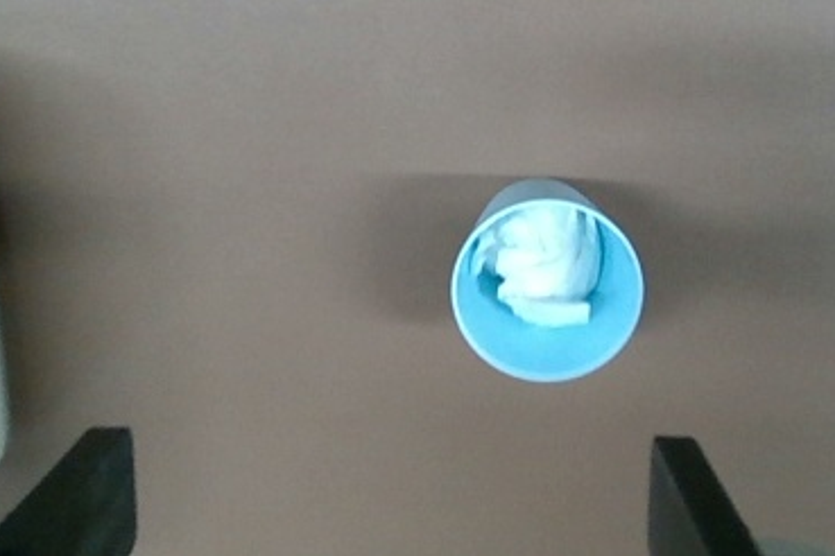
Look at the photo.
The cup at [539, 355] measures 83 millimeters across.
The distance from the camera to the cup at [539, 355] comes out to 377 millimeters.
